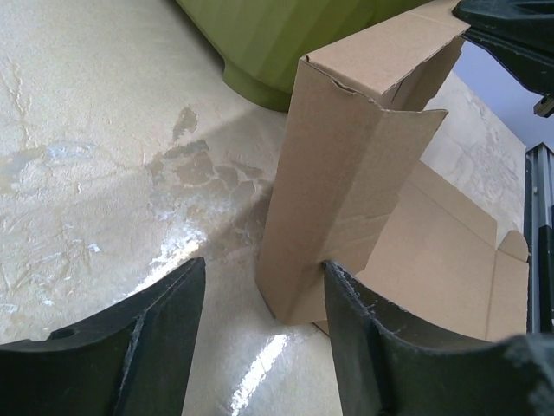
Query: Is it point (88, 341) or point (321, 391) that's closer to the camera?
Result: point (88, 341)
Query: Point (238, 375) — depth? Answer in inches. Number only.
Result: 6.6
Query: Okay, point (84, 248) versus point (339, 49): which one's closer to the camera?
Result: point (339, 49)
